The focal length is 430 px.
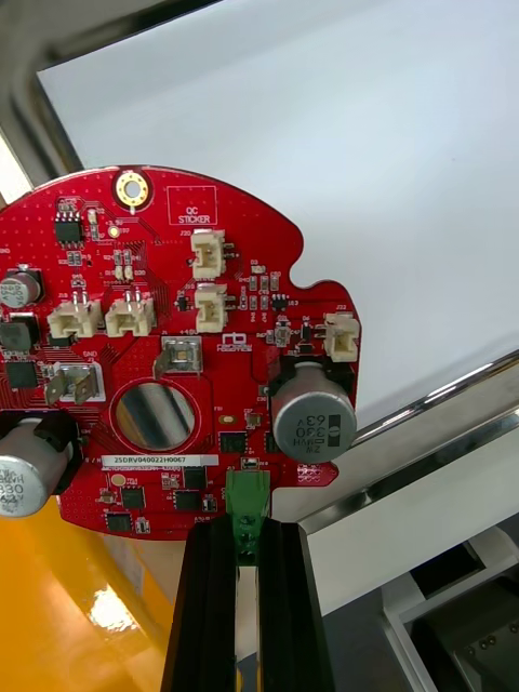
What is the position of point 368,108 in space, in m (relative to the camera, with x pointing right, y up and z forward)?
(0.055, 0.105, 0.196)

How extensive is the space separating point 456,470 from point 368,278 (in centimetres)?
13.6

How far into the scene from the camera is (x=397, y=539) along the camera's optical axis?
0.26 m

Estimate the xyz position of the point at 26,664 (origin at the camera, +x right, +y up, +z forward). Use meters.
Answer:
(-0.116, -0.171, 0.219)

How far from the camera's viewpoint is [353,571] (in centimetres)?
25.9

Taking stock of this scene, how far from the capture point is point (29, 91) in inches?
6.50

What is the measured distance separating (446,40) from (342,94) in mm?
57

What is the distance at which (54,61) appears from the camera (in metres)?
0.17

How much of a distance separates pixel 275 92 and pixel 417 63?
0.07 m

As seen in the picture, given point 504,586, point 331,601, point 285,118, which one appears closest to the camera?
point 285,118

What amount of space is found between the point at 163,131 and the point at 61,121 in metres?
0.04

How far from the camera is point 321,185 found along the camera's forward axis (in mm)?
199

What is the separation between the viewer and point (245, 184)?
0.19 m

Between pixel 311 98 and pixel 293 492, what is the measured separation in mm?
188

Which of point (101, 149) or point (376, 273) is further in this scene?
point (376, 273)

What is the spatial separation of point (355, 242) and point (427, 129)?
6.4 cm

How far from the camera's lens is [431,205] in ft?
0.69

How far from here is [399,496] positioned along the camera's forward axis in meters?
0.25

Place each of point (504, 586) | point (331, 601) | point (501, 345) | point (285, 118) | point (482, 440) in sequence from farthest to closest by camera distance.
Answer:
point (504, 586)
point (331, 601)
point (501, 345)
point (482, 440)
point (285, 118)

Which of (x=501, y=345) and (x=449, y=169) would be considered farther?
(x=501, y=345)

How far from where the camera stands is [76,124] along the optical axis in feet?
0.57

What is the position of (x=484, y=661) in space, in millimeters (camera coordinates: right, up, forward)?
(237, -327, 423)

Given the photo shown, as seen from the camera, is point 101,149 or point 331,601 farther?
point 331,601
